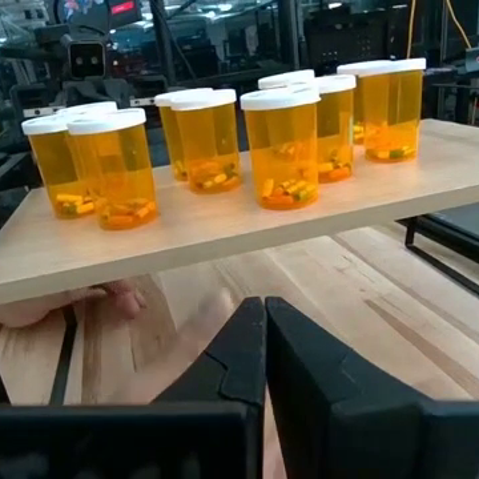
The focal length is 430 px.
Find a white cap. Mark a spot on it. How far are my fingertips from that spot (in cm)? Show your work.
Where the fingertips would meet: at (270, 313), depth ≈ 10.9 cm
White cap: at (117, 120), depth ≈ 23.7 cm
Forward = object depth − fingertip depth = 23.7 − 10.9 = 12.8 cm
Right of the fingertips ≈ -7.1 cm
Down from the fingertips ≈ -8.4 cm
Distance = √(forward² + right² + down²) = √(12.8² + (-7.1)² + (-8.4)²) = 16.9 cm
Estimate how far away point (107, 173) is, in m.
0.25
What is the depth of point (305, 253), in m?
0.52
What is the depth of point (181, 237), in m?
0.24
